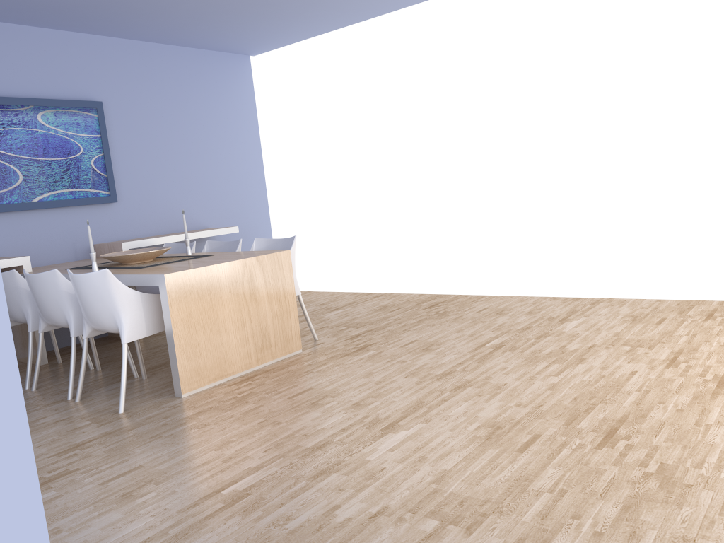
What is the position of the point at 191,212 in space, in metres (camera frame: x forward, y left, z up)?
(6.44, 1.75, 0.61)

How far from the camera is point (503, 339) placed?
4122mm

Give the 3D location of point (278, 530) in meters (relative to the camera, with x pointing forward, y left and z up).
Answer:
(2.04, 0.27, -0.84)

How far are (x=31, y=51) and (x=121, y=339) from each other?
313 cm

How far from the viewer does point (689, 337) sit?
372 cm

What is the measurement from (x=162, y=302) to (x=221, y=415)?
2.53 ft

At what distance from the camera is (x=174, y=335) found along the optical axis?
355 centimetres

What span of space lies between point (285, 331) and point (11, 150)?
278 cm

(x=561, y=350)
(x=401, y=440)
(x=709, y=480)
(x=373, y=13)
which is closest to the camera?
(x=709, y=480)

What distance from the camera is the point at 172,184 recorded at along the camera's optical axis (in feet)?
20.6

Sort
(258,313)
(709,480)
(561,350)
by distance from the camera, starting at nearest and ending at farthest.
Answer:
(709,480)
(561,350)
(258,313)

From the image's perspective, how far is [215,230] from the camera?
6117mm

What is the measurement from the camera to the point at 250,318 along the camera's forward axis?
3992 millimetres

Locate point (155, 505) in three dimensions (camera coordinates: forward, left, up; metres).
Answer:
(2.31, 0.76, -0.86)

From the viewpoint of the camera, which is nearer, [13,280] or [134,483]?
[134,483]

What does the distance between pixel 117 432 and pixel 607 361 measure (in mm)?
2602

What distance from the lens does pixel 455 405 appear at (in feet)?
9.88

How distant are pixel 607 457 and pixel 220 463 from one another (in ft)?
5.03

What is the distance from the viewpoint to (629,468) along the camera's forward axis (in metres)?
2.21

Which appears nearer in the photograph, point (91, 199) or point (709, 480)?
point (709, 480)

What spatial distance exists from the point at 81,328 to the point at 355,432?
205 cm

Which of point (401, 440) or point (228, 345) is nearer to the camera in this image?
point (401, 440)

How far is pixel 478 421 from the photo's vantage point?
2.78 meters
